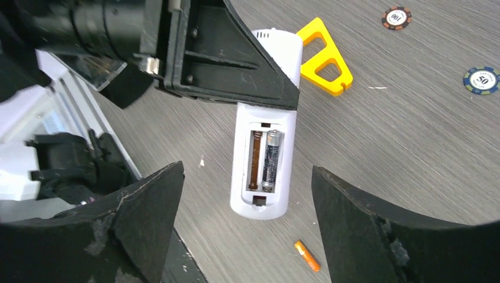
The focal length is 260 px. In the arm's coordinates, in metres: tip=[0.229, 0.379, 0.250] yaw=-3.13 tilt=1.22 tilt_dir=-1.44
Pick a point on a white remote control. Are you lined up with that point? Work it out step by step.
White remote control: pixel (263, 177)
Where the gripper would land, going straight down: (264, 182)
Offset right in the picture ≈ -0.001 m
Offset up in the picture ≈ 0.003 m
Picture right, in the arm's axes = (cos(yaw), sin(yaw)) = (cos(-3.13), sin(-3.13)) = (-1.000, -0.012)
Picture up, in the arm's axes = (-sin(yaw), cos(yaw)) = (0.012, -1.000)
Move = offset right × picture right + offset up × picture up = -0.001 × (-1.000, -0.012) + 0.003 × (0.012, -1.000) = (0.001, -0.003) m
Target = tip + move = (0.229, 0.379) + (0.001, -0.003) = (0.230, 0.376) m
Length of the move = √(0.001² + (-0.003)²) = 0.003 m
Lined up (within 0.02 m)? 0.003 < 0.02, so yes
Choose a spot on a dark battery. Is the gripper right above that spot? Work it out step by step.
Dark battery: pixel (272, 160)
Where the gripper would land, going straight down: (264, 182)
Offset right in the picture ≈ 0.007 m
Offset up in the picture ≈ 0.015 m
Picture right, in the arm's axes = (cos(yaw), sin(yaw)) = (cos(-3.13), sin(-3.13)) = (-1.000, -0.012)
Picture up, in the arm's axes = (-sin(yaw), cos(yaw)) = (0.012, -1.000)
Move = offset right × picture right + offset up × picture up = 0.007 × (-1.000, -0.012) + 0.015 × (0.012, -1.000) = (-0.007, -0.015) m
Target = tip + move = (0.229, 0.379) + (-0.007, -0.015) = (0.222, 0.364) m
Length of the move = √((-0.007)² + (-0.015)²) = 0.017 m
Lined up (within 0.02 m)? 0.017 < 0.02, so yes
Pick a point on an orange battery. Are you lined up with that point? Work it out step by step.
Orange battery: pixel (308, 256)
Where the gripper would land, going straight down: (264, 182)
Offset right in the picture ≈ 0.009 m
Offset up in the picture ≈ -0.069 m
Picture right, in the arm's axes = (cos(yaw), sin(yaw)) = (cos(-3.13), sin(-3.13)) = (-1.000, -0.012)
Picture up, in the arm's axes = (-sin(yaw), cos(yaw)) = (0.012, -1.000)
Move = offset right × picture right + offset up × picture up = 0.009 × (-1.000, -0.012) + (-0.069) × (0.012, -1.000) = (-0.010, 0.069) m
Target = tip + move = (0.229, 0.379) + (-0.010, 0.069) = (0.219, 0.448) m
Length of the move = √((-0.010)² + 0.069²) = 0.070 m
Lined up (within 0.02 m)? 0.070 ≥ 0.02, so no
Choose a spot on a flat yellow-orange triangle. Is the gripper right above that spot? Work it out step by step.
Flat yellow-orange triangle: pixel (325, 56)
Where the gripper would land, going straight down: (264, 182)
Offset right in the picture ≈ 0.055 m
Offset up in the picture ≈ 0.214 m
Picture right, in the arm's axes = (cos(yaw), sin(yaw)) = (cos(-3.13), sin(-3.13)) = (-1.000, -0.012)
Picture up, in the arm's axes = (-sin(yaw), cos(yaw)) = (0.012, -1.000)
Move = offset right × picture right + offset up × picture up = 0.055 × (-1.000, -0.012) + 0.214 × (0.012, -1.000) = (-0.052, -0.215) m
Target = tip + move = (0.229, 0.379) + (-0.052, -0.215) = (0.177, 0.164) m
Length of the move = √((-0.052)² + (-0.215)²) = 0.221 m
Lined up (within 0.02 m)? 0.221 ≥ 0.02, so no
